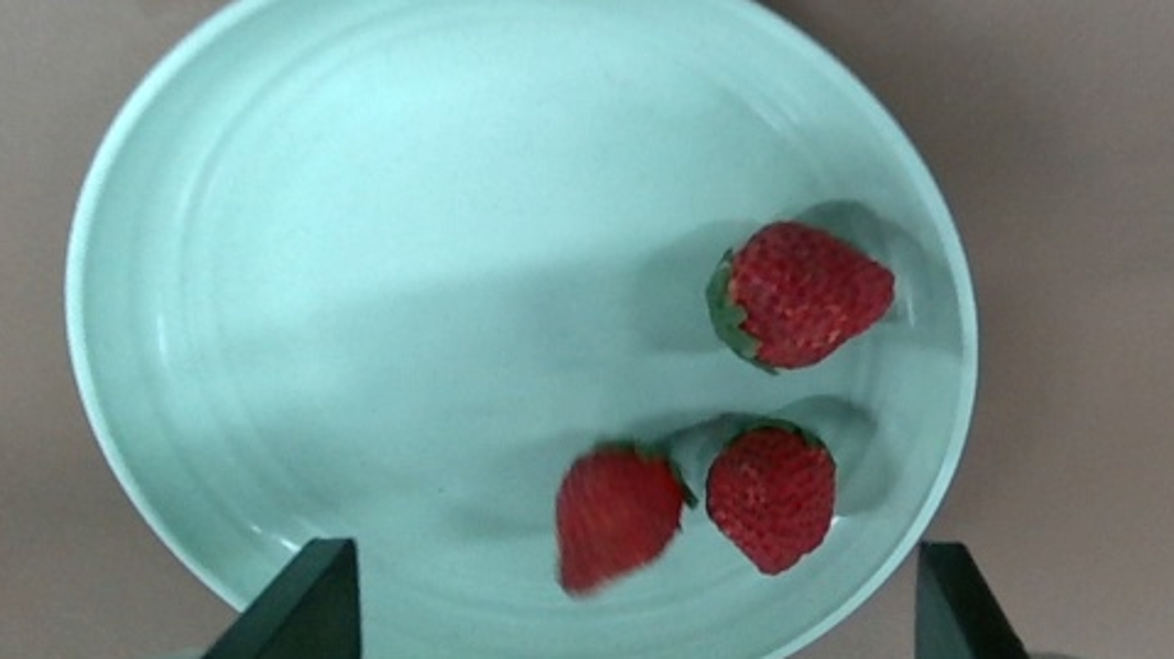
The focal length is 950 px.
### Hmm, which would you say is smaller in real life, the plate at [408, 219] or the small red strawberry at [626, 493]?
small red strawberry

### To reach the small red strawberry at [626, 493], which way would the plate at [408, 219] need to slide across the image, right or left?
right

### The plate at [408, 219] stays where it is. Does the small red strawberry at [626, 493] need to move up or down in the image to get there?
up

